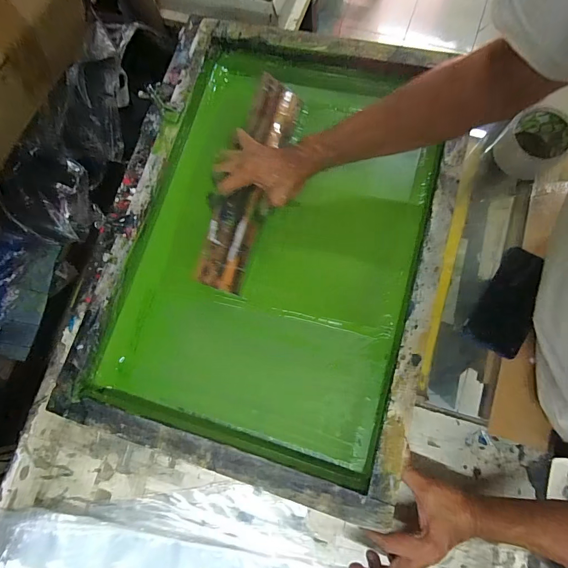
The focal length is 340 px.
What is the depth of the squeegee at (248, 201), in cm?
50.1
